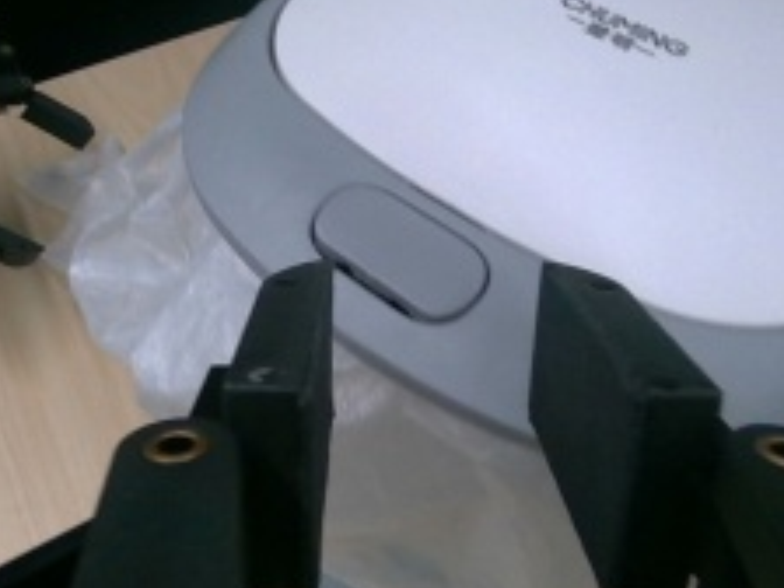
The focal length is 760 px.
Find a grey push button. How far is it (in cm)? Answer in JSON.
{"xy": [400, 253], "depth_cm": 16.4}
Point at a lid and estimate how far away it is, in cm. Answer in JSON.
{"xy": [635, 110], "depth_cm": 18.6}
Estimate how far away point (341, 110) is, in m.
0.188
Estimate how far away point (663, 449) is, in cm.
7.3
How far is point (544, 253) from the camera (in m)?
0.162
